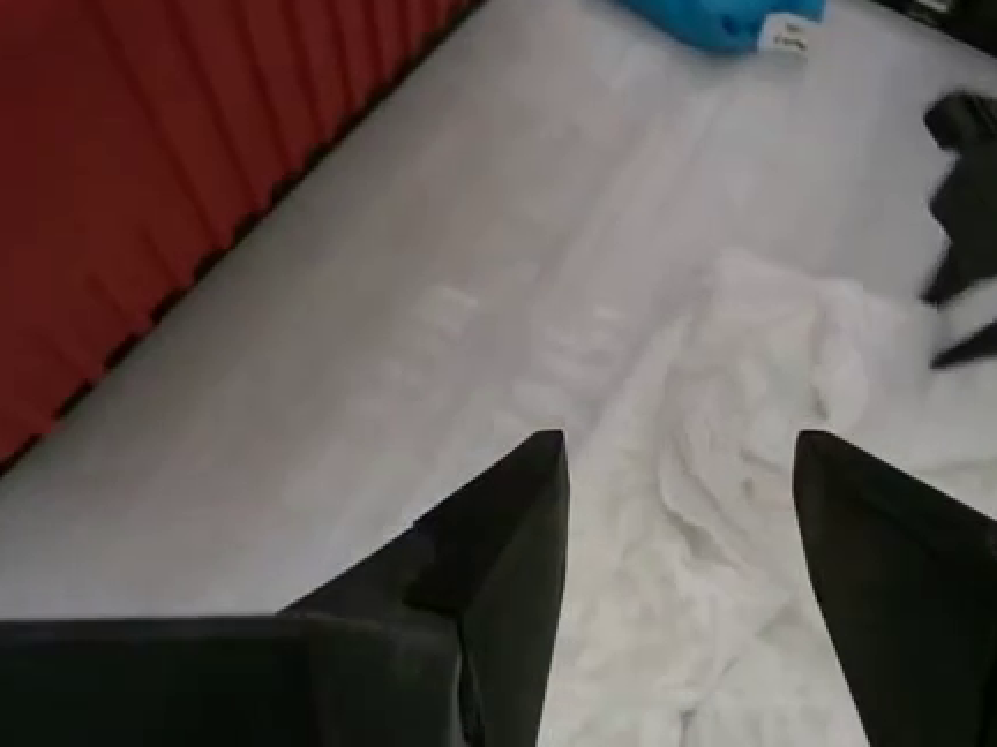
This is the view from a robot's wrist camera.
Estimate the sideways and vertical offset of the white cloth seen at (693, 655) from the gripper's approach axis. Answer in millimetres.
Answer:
30 mm right, 219 mm down
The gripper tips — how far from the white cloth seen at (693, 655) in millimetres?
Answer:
roughly 297 mm
